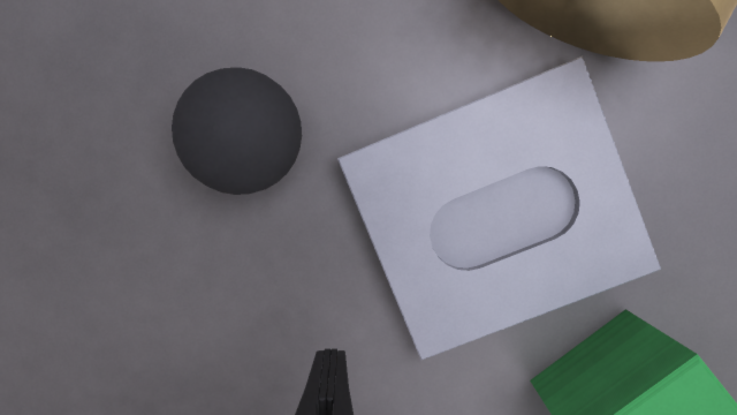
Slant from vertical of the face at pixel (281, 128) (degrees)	34
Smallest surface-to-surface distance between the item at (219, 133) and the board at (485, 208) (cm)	1.4
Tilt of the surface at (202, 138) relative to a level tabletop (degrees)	16
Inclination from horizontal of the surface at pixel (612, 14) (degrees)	90
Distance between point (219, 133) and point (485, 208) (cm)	9.7
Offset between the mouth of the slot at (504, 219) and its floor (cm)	0.5
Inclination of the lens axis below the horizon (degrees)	84
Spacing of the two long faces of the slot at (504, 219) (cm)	2.7
